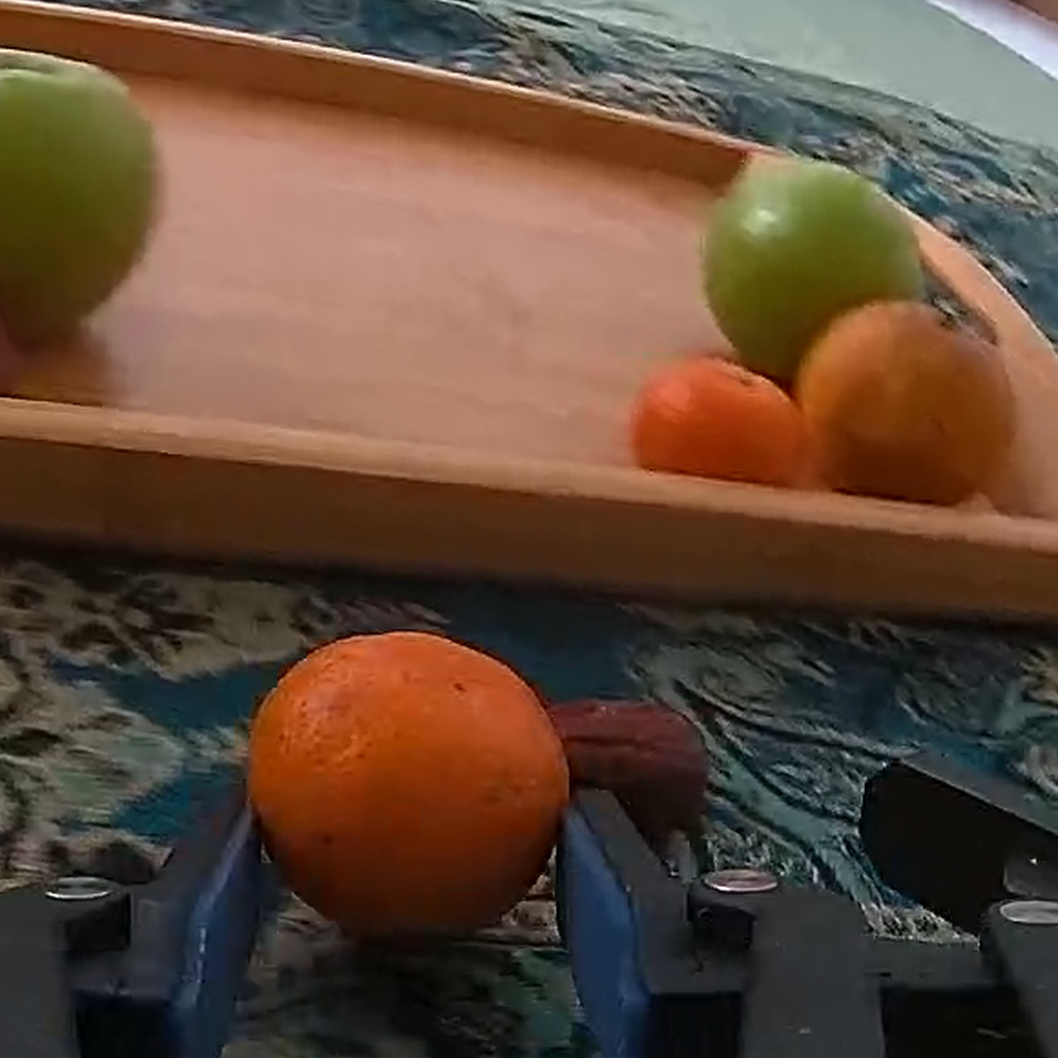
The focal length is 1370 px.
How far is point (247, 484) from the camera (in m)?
0.23
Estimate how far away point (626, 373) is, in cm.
33.3
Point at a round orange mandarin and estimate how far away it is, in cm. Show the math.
Pixel: (407, 781)
Edge pixels: (248, 784), (570, 784)
Size in pixels = 570 - 248 = 322 px
Physical size: about 3.5 cm
Depth = focal length * physical size / size in pixels = 1370 * 3.5 / 322 = 14.9 cm
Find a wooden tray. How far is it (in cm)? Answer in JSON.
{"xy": [243, 487], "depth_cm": 22.9}
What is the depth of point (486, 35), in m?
0.59
